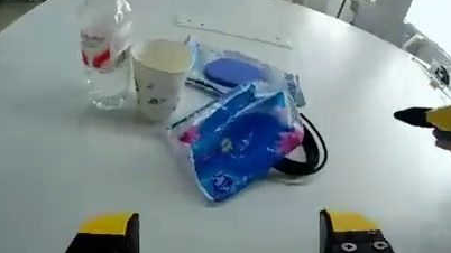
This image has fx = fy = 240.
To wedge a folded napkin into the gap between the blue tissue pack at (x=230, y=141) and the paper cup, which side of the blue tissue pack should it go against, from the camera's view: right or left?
Left.
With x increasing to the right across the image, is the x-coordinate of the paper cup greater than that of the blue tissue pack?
No.
